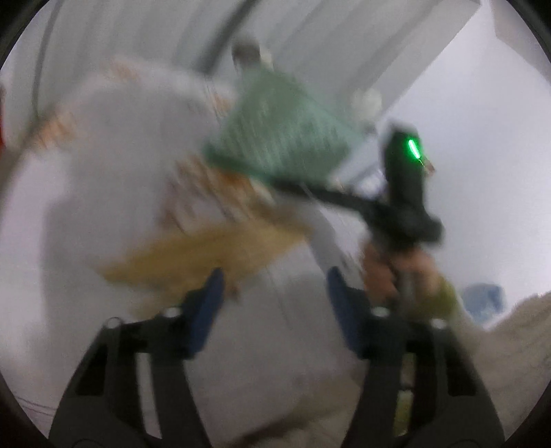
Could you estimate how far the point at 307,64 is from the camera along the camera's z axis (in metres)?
1.115

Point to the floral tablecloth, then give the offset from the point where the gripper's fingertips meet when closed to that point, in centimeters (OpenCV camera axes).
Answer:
(103, 155), offset (-19.0, -10.5, 3.6)

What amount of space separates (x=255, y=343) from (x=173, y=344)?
113mm

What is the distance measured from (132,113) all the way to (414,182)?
0.372 metres

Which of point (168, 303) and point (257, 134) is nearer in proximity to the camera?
point (168, 303)

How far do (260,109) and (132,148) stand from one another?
0.157m

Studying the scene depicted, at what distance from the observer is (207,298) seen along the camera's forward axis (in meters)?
0.093

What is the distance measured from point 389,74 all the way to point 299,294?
5.508 feet

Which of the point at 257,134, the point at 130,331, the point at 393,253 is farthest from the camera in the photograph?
the point at 257,134

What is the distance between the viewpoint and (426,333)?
6.3cm

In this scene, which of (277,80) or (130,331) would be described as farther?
(277,80)

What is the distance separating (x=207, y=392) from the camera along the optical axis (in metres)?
0.105

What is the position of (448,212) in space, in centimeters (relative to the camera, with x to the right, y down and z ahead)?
(142.9, -5.4, 133.4)

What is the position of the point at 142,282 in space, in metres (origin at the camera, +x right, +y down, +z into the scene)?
(-0.101, 0.048, 0.131)

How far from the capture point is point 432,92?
107.9 cm

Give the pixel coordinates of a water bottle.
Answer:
(482,296)

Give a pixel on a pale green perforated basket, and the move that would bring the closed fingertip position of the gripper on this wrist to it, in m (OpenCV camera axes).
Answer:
(282, 137), offset (0.008, -0.135, 0.117)

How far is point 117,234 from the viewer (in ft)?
0.453

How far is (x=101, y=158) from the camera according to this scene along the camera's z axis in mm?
162

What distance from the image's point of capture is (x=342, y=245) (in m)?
0.331
